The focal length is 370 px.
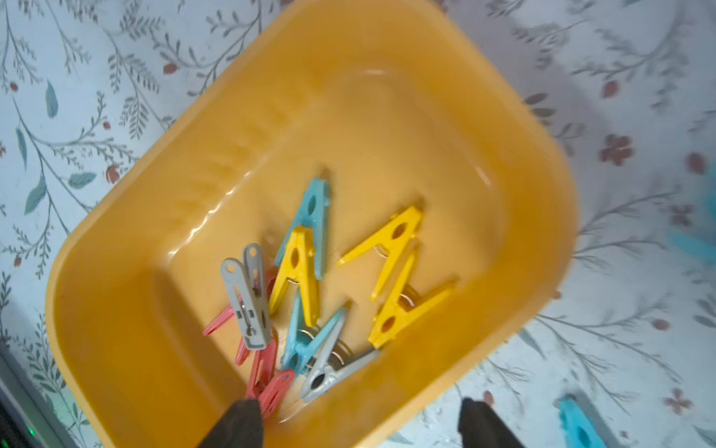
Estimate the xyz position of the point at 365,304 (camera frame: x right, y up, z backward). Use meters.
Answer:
(0.004, -0.045, -0.223)

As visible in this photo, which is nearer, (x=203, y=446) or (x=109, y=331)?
(x=203, y=446)

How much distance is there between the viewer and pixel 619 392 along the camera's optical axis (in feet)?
0.66

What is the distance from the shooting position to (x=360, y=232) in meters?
0.22

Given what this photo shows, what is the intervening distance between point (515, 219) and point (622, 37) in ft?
0.36

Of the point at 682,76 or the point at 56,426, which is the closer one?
the point at 682,76

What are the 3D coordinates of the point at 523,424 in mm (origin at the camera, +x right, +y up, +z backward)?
(94, -107, -210)

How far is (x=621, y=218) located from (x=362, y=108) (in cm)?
15.8

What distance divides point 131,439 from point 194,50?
0.22m

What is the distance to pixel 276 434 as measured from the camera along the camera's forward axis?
23.1 centimetres

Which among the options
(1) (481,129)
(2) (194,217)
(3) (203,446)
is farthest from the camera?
(2) (194,217)

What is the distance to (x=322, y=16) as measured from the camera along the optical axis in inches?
6.88

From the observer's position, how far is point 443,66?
0.17m

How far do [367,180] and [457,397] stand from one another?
0.432 ft

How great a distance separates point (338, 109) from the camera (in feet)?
0.74

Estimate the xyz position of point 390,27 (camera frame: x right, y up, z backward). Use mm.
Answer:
(17, 94, -185)

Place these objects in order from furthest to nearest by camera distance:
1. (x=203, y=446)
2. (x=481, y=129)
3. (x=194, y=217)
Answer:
(x=194, y=217) > (x=481, y=129) > (x=203, y=446)

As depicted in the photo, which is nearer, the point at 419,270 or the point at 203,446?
the point at 203,446

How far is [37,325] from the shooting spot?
0.27 metres

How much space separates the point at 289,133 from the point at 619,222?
196 mm

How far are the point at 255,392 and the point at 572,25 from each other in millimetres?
277

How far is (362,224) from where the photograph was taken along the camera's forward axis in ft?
0.73

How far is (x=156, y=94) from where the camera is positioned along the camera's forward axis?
25.2 centimetres
